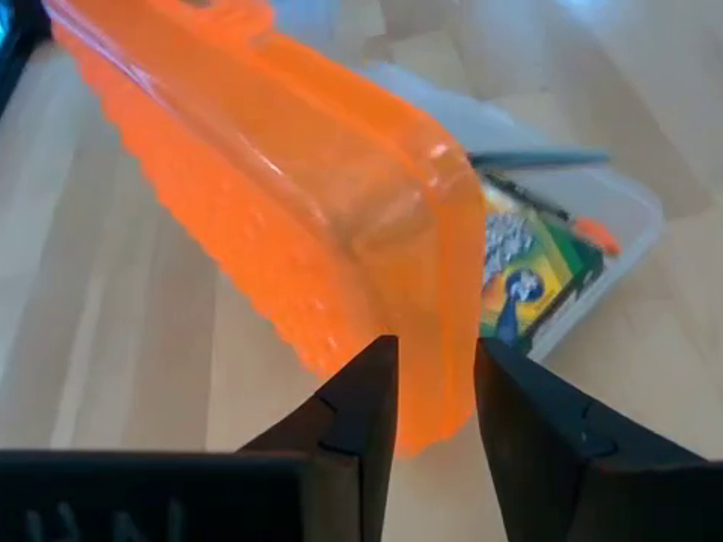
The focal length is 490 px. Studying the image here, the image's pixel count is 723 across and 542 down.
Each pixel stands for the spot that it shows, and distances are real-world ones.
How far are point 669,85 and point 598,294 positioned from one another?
16.3 centimetres

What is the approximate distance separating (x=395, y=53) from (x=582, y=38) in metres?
0.138

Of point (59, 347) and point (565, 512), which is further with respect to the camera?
point (59, 347)

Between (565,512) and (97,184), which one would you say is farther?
(97,184)

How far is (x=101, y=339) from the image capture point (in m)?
0.305

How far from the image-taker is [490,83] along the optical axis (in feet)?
1.101

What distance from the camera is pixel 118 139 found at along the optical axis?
0.421 m

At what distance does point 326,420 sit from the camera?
0.220 feet

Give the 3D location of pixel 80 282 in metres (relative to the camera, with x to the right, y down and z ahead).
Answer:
(-0.188, 0.008, 0.338)

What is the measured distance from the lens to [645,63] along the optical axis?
1.005ft

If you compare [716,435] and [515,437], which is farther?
[716,435]

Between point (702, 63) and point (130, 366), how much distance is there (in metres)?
0.395

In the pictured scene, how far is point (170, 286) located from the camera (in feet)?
1.025

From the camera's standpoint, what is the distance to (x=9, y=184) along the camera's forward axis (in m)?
0.427

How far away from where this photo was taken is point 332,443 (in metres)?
0.061

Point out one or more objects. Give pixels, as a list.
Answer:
- green-yellow crayon box [532, 274]

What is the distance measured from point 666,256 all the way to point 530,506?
0.210 metres

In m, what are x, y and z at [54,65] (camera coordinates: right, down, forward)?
(-0.321, -0.216, 0.531)
